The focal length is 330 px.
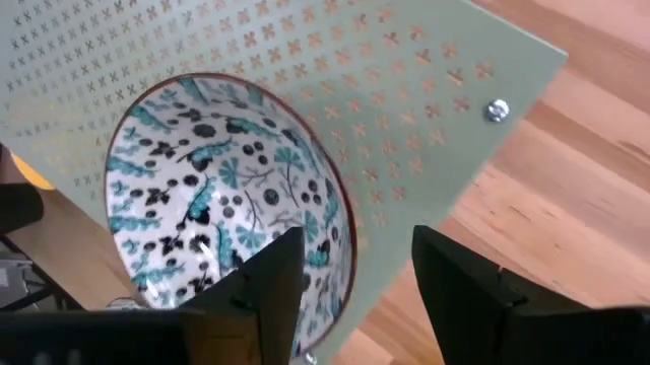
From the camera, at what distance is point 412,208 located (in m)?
0.156

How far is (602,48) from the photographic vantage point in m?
0.235

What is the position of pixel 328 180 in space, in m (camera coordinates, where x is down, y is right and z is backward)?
(-0.001, -0.001, -0.150)

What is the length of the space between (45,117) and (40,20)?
0.206 ft

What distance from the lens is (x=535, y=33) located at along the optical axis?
0.811ft

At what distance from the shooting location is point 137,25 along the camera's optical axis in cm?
18.1

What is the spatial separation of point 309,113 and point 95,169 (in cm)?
16.6

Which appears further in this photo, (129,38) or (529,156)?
(529,156)

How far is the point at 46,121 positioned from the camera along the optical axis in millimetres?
230

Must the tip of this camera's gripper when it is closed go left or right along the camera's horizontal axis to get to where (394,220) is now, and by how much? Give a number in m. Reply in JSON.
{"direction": "right", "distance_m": 0.021}

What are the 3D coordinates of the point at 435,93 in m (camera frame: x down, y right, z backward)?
(-0.038, 0.045, -0.141)

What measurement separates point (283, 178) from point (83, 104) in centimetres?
15.3

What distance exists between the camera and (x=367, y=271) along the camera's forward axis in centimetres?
17.1

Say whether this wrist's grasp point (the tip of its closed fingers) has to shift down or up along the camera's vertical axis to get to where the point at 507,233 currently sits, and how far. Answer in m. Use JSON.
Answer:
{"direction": "down", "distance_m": 0.026}

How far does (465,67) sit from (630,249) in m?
0.238

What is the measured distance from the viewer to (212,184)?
0.575ft

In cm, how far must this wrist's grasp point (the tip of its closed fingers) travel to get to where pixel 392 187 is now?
5.4

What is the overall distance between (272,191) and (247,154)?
23mm

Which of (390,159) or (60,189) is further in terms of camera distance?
(60,189)

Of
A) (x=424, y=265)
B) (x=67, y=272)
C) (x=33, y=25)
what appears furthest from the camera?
(x=67, y=272)

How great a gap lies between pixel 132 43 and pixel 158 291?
0.454ft

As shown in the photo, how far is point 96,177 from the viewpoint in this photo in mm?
226

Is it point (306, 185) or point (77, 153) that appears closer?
point (306, 185)

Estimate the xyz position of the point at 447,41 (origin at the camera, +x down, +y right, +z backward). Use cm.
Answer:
(-5.8, 4.8, -13.4)

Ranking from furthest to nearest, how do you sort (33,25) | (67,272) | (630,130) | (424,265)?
(67,272)
(630,130)
(33,25)
(424,265)

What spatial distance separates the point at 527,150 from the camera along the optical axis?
26.6 cm

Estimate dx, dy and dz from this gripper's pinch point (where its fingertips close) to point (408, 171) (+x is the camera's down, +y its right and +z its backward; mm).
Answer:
(-24, 26, -43)
